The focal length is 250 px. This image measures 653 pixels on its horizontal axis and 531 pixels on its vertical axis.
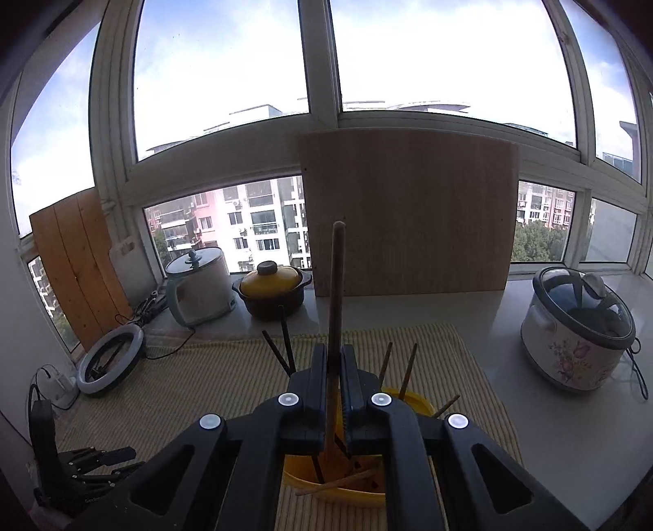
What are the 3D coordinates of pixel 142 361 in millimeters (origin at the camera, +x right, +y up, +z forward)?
(-445, -186, 456)

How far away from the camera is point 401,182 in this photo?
1.749 ft

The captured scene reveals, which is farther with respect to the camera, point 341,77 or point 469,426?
point 341,77

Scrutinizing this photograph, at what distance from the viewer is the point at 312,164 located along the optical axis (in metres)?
0.533

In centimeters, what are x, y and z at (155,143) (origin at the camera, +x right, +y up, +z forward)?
(-54.3, 43.9, 55.5)

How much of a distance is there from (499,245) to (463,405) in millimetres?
463

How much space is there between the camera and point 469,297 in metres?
0.593

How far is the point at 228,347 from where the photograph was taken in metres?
0.496

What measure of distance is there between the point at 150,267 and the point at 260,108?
0.648 meters

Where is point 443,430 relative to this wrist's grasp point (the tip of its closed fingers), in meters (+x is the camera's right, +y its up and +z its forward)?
(0.034, -0.009, -0.067)

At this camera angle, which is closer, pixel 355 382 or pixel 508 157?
pixel 355 382

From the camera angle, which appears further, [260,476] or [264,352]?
[264,352]

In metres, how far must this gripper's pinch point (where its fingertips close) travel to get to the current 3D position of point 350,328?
0.412

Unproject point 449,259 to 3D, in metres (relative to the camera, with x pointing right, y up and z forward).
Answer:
(0.315, 0.064, 0.603)

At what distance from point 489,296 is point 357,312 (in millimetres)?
370

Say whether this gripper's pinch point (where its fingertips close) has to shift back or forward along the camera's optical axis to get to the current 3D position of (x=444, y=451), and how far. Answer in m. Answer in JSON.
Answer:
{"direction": "back", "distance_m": 0.073}

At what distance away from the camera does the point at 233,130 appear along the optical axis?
1.702 feet

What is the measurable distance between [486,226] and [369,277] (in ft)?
1.140

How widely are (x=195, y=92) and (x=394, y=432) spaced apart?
0.835 meters

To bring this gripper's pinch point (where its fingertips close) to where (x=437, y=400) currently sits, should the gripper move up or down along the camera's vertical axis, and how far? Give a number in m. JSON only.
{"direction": "down", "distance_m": 0.150}

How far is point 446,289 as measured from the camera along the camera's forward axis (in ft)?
2.100

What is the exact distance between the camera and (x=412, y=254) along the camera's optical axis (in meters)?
0.606

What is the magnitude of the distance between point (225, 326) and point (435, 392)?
19.11 inches

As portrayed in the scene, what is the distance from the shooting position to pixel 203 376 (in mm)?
425

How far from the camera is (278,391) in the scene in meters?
0.392

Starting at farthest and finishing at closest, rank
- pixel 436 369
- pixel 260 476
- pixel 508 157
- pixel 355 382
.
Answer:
pixel 508 157 → pixel 436 369 → pixel 355 382 → pixel 260 476

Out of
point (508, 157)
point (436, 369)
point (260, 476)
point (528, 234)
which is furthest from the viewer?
point (528, 234)
